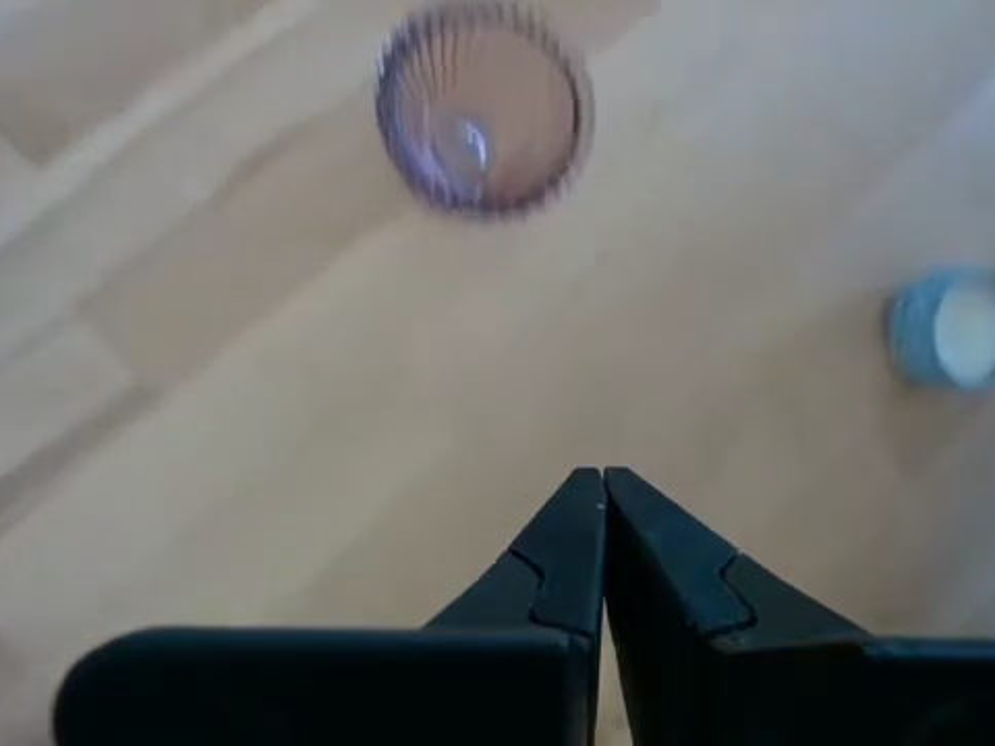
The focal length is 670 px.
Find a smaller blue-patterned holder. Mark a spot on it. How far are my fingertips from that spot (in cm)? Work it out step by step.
Where the fingertips would meet: at (597, 497), depth ≈ 11.0 cm
Smaller blue-patterned holder: at (913, 307), depth ≈ 33.5 cm
Ahead = object depth - fingertip depth = 33.5 - 11.0 = 22.5 cm
Right of the fingertips ≈ 18.0 cm
Down from the fingertips ≈ -5.5 cm
Distance = √(ahead² + right² + down²) = √(22.5² + 18.0² + (-5.5)²) = 29.3 cm
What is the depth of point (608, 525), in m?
0.084
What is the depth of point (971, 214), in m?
0.367
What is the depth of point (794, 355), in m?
0.344
